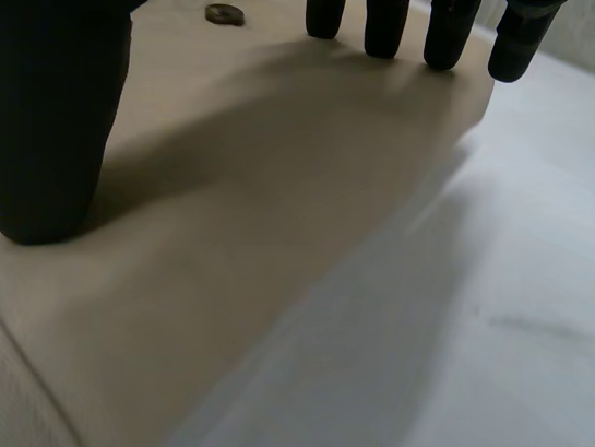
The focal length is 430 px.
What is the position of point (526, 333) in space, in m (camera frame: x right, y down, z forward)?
(0.083, 0.040, 0.153)

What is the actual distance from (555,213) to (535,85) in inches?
9.98

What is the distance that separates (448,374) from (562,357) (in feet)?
0.162

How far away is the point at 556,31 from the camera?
531mm

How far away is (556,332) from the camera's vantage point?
15.7cm

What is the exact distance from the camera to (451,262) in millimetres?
174

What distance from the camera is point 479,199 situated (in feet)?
0.714

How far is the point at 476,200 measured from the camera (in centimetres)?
21.6

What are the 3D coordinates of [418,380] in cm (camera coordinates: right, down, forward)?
(3.6, 4.7, 12.8)

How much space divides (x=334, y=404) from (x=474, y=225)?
0.119 metres

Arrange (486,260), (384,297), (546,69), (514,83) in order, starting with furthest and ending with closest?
(546,69), (514,83), (486,260), (384,297)

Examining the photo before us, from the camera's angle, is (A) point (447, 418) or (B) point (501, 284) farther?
(B) point (501, 284)

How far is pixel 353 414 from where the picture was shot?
0.378 ft

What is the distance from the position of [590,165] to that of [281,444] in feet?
0.956

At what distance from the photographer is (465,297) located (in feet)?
0.527

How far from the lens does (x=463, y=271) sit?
171 millimetres

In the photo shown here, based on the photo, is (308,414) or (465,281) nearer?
(308,414)

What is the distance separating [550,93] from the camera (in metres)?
0.409

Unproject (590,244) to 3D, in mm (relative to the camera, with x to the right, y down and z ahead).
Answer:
(146, 10, 210)

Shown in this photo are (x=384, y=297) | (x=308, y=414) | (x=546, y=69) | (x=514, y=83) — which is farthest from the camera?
(x=546, y=69)

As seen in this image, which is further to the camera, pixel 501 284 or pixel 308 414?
pixel 501 284

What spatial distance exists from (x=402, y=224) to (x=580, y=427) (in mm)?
93

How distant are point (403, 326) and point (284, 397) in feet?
0.162
